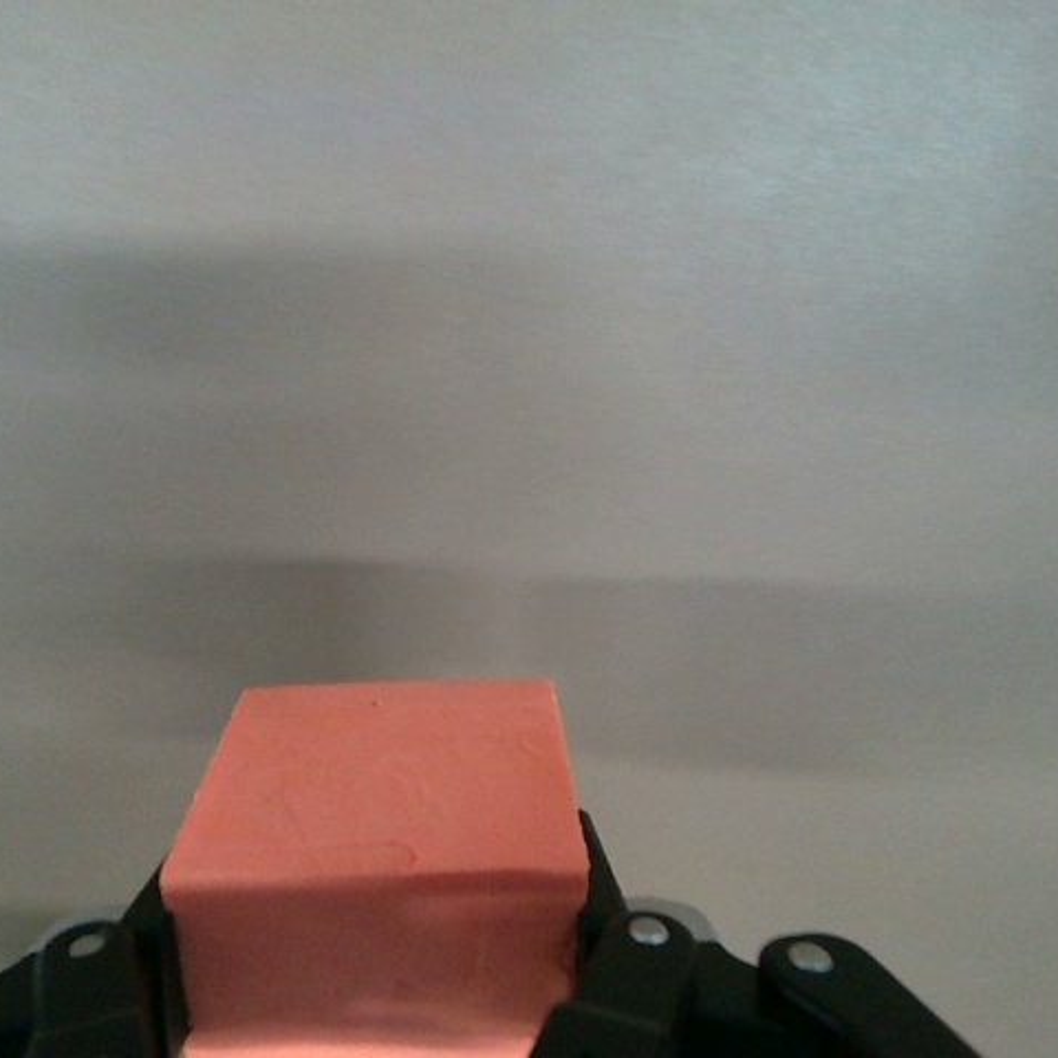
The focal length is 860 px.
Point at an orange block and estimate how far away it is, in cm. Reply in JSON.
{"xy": [371, 882], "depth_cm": 11.5}
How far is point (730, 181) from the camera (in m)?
0.219
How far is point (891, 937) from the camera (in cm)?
29.8
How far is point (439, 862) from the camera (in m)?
0.117
